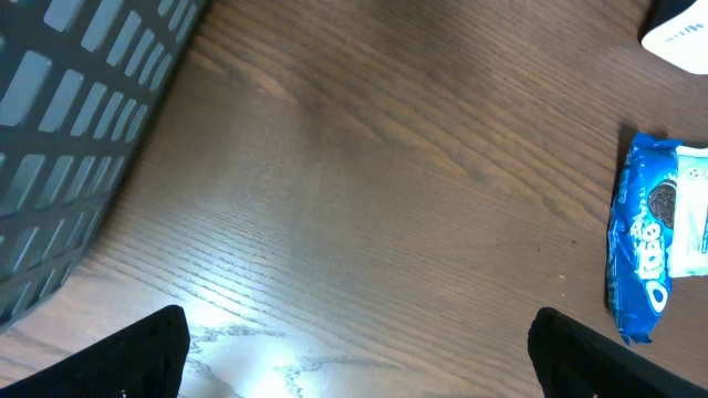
### How long is a straight line from the fingertips to the pale green packet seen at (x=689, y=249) (m)? A rough figure will do.
0.41m.

